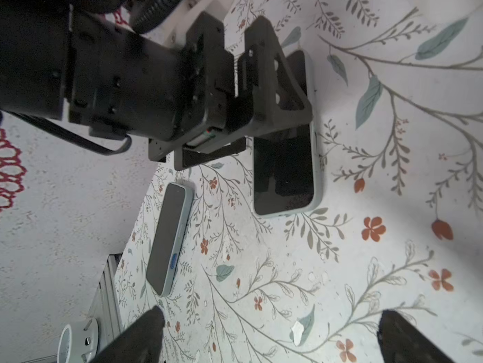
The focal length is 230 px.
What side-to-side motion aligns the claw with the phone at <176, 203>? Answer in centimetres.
About 14.3 centimetres left.
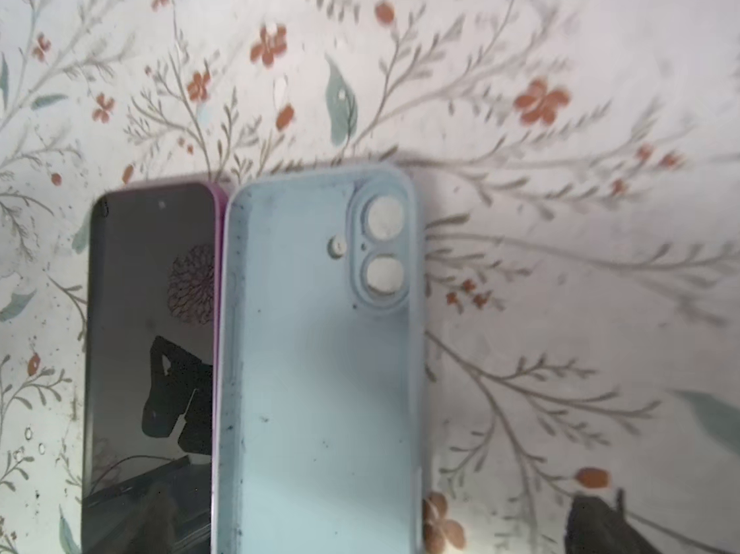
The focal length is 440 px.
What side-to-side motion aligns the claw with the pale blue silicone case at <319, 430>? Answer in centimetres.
About 2.0 centimetres left.
